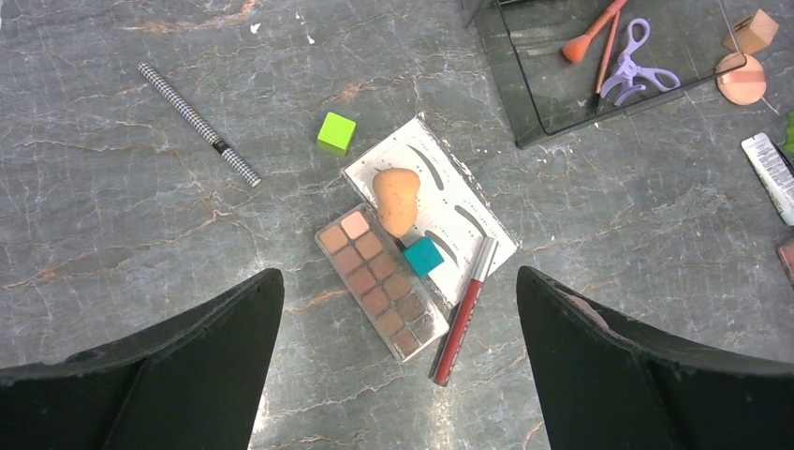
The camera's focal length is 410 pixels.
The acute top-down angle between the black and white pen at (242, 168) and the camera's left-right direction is 45°.
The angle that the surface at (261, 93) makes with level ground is 0°.
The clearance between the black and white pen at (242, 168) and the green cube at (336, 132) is 5.3 cm.
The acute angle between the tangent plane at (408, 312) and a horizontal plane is 4°.
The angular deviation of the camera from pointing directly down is 13°.
